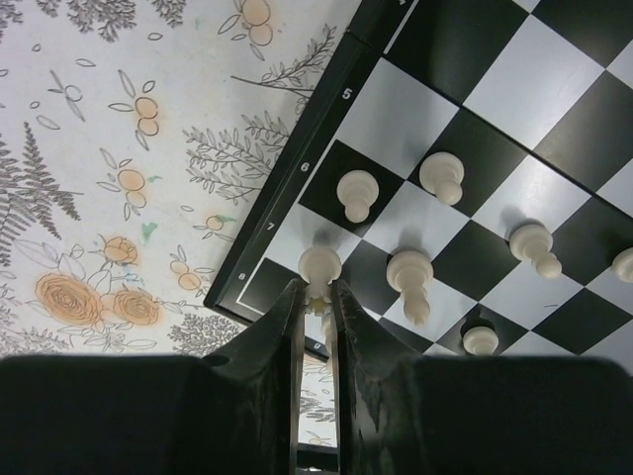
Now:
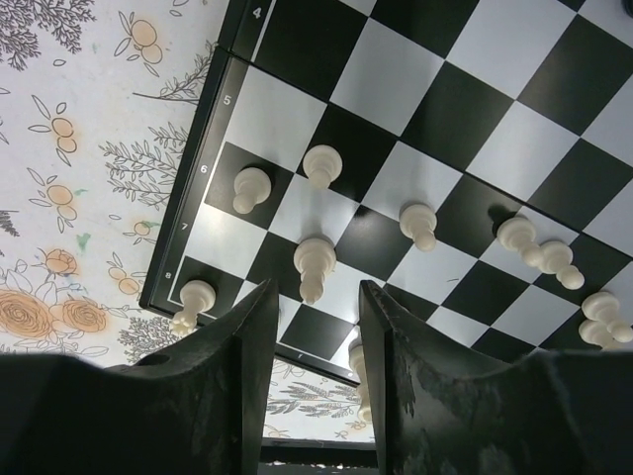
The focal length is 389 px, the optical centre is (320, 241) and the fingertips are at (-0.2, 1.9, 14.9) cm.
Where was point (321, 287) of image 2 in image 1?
[428, 306]
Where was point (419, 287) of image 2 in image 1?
[512, 310]
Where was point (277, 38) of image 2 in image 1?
[419, 29]
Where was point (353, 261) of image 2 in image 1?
[449, 279]
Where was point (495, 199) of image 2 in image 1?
[618, 226]
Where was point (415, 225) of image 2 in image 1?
[534, 247]
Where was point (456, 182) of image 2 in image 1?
[581, 204]
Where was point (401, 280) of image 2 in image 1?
[494, 301]
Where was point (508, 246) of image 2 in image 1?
[627, 278]
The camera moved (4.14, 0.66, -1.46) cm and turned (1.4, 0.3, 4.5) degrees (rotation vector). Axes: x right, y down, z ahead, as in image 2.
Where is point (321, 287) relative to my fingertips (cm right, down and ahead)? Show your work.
Same point in image 1: (428, 306)
Lens distortion: small
Without the rotation = (428, 306) rotated by (-1.4, -0.3, -4.5) degrees = (431, 307)
Parallax in x = 431 - 321 = 110 px
Pixels from centre = 431 - 320 = 111 px
Depth = (focal length * move right - pixels from centre * move ahead) / parallax = (389 * 4.14 - 111 * (-1.46)) / 110 = (1610.46 - (-162.06)) / 110 = 1772.52 / 110 = 16.1 cm
Right of the camera = (x - centre x) * depth / focal length = (321 - 320) * 16.1 / 389 = 0.0 cm
Down from the camera = (y - centre y) * depth / focal length = (287 - 241) * 16.1 / 389 = 1.9 cm
From the fingertips = (right, down, depth) - fingertips = (0.0, 1.9, 16.1) - (-0.2, 1.9, 14.9) = (0.2, 0.0, 1.2) cm
Would closing now pinch that exact spot? maybe
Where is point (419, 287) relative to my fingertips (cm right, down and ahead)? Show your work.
Same point in image 1: (512, 310)
Lens distortion: small
Without the rotation = (512, 310) rotated by (-1.4, -0.3, -4.5) degrees = (515, 304)
Parallax in x = 515 - 419 = 96 px
Pixels from centre = 515 - 320 = 195 px
Depth = (focal length * move right - pixels from centre * move ahead) / parallax = (389 * 4.14 - 195 * (-1.46)) / 96 = (1610.46 - (-284.7)) / 96 = 1895.16 / 96 = 19.7 cm
Right of the camera = (x - centre x) * depth / focal length = (419 - 320) * 19.7 / 389 = 5.0 cm
Down from the camera = (y - centre y) * depth / focal length = (287 - 241) * 19.7 / 389 = 2.3 cm
From the fingertips = (right, down, depth) - fingertips = (5.0, 2.3, 19.7) - (-0.2, 1.9, 14.9) = (5.2, 0.4, 4.8) cm
Would closing now pinch that exact spot? no
